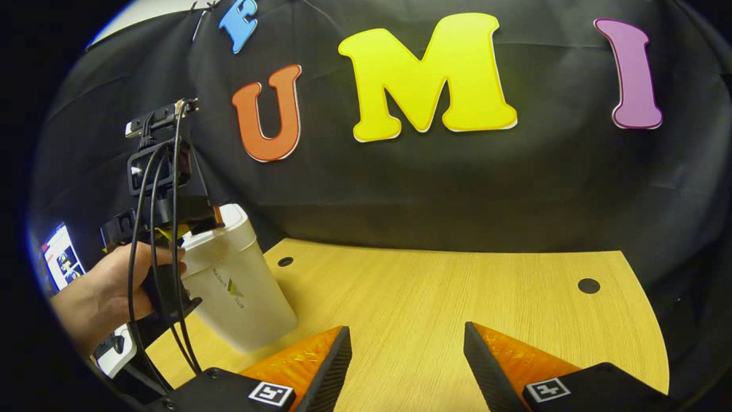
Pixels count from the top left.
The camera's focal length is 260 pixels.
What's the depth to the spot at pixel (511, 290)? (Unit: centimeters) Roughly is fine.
Approximately 47 centimeters.

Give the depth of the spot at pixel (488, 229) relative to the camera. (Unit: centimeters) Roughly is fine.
Estimated at 58 centimeters.

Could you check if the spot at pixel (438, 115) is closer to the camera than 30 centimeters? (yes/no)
No

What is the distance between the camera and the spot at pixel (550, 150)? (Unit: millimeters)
I'd say 409 millimeters.

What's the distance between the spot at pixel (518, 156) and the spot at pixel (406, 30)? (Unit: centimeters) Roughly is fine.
About 40 centimeters.

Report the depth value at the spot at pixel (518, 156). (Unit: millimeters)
About 447 millimeters from the camera.

